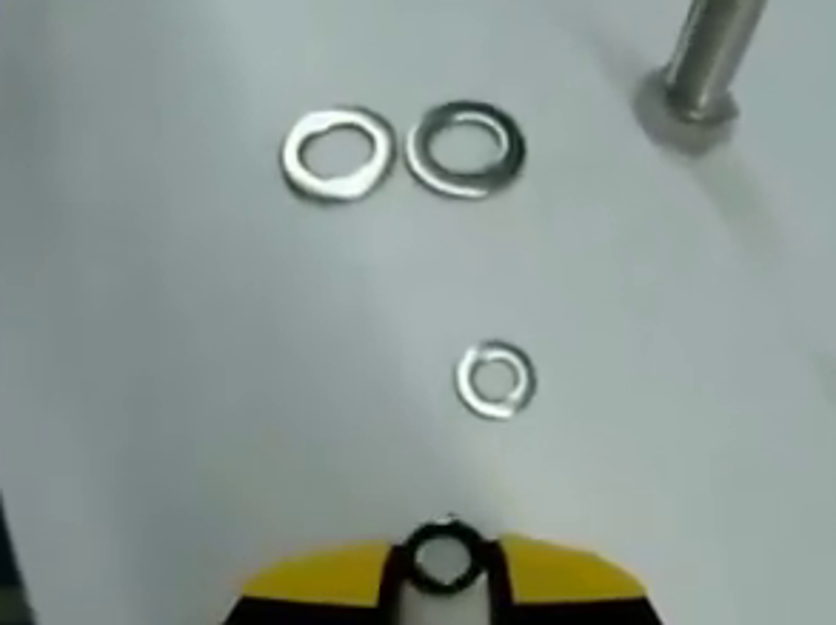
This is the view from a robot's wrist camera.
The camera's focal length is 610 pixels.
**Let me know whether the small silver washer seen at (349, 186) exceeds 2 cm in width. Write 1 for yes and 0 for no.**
1

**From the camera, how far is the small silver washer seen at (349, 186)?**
0.175 m.

